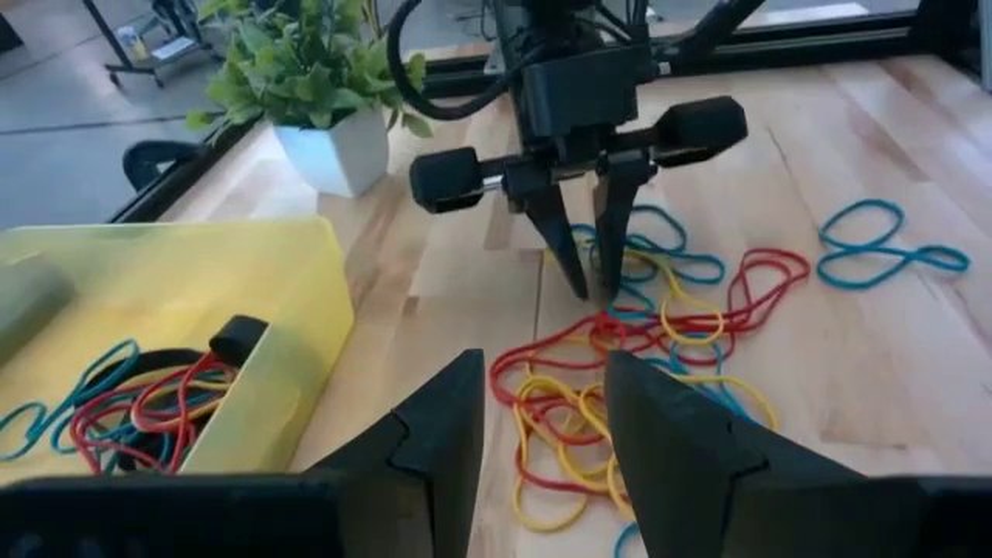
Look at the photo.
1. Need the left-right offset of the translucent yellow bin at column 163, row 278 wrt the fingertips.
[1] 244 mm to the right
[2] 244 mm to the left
[2]
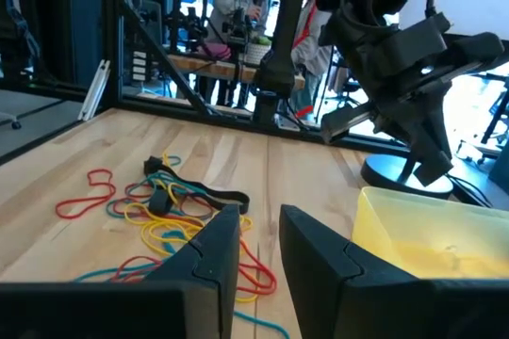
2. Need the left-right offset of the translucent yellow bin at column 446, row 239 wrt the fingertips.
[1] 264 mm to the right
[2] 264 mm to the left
[1]
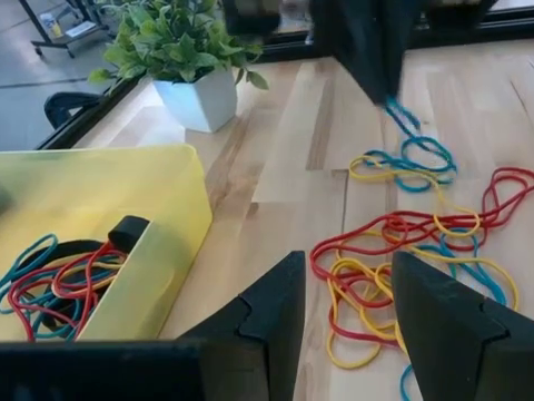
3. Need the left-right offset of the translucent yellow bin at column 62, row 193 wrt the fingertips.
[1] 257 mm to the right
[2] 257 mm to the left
[2]
